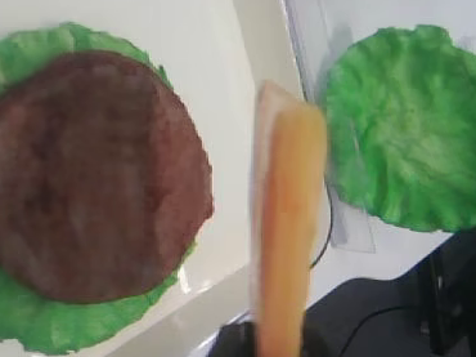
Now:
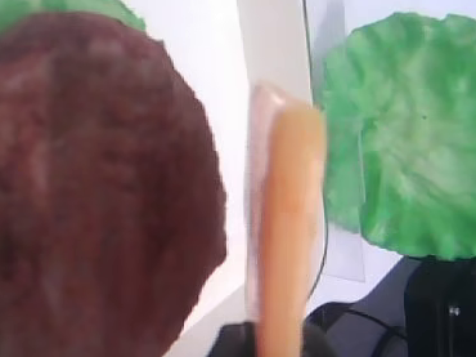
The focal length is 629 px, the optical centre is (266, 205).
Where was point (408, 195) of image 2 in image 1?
[411, 178]
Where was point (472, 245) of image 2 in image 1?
[469, 217]
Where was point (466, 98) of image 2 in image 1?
[442, 91]
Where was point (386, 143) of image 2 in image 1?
[387, 136]
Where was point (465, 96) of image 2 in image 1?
[440, 89]
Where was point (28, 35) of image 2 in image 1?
[55, 65]
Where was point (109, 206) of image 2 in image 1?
[115, 171]
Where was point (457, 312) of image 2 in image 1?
out of view
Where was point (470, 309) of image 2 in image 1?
out of view
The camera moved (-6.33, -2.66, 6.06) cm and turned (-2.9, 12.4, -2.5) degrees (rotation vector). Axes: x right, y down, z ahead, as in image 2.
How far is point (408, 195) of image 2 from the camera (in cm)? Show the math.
Match in image 1: (411, 178)
Lens distortion: small
With the camera's turn undone = (411, 178) rotated by (2.9, -12.4, 2.5) degrees = (274, 150)
Shift in x = 274 − 408 = -134 px
Pixels from centre = 274 − 266 = 8 px
Depth = (focal length × move right − pixels from centre × move ahead) / shift = (629 × (-6.33) − 8 × 6.06) / (-134) = (-3981.57 − 48.48) / (-134) = -4030.05 / (-134) = 30.1 cm
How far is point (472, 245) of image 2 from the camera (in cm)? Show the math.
Match in image 1: (469, 217)
Lens distortion: small
With the camera's turn undone = (469, 217) rotated by (2.9, -12.4, 2.5) degrees = (326, 191)
Shift in x = 326 − 472 = -146 px
Pixels from centre = 326 − 266 = 60 px
Depth = (focal length × move right − pixels from centre × move ahead) / shift = (629 × (-6.33) − 60 × 6.06) / (-146) = (-3981.57 − 363.6) / (-146) = -4345.17 / (-146) = 29.8 cm
